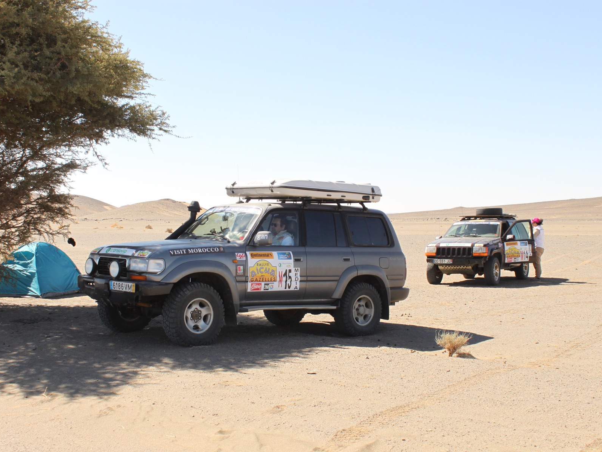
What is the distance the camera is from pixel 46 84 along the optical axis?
925cm

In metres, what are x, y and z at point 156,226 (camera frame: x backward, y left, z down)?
(-70.37, 16.49, 0.07)

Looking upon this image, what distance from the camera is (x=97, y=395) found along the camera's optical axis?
6.04 metres

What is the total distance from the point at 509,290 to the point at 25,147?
1251cm

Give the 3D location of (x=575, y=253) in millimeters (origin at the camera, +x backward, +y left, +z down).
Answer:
(-31815, -13792, 1376)

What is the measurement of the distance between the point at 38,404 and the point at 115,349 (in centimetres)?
243

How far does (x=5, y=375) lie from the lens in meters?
6.77

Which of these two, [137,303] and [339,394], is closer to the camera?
[339,394]

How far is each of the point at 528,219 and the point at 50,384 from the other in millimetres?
16652

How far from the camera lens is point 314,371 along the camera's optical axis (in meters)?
7.18

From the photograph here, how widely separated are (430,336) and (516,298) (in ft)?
19.9

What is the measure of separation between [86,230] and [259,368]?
2093 inches

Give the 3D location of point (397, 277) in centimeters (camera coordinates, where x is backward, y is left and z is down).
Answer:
(-1043, -160, 86)

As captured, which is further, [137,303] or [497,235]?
[497,235]

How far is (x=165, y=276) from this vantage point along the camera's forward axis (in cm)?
780

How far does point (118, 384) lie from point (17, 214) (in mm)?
5454

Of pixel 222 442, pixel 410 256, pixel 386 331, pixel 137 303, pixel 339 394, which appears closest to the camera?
pixel 222 442

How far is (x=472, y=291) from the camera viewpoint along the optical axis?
16.7m

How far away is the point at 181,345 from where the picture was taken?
811 cm

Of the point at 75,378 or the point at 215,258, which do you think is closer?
the point at 75,378

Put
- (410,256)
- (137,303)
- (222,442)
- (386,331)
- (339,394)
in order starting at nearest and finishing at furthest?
(222,442) → (339,394) → (137,303) → (386,331) → (410,256)

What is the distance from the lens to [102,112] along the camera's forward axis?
35.8ft

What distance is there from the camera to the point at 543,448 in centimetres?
493
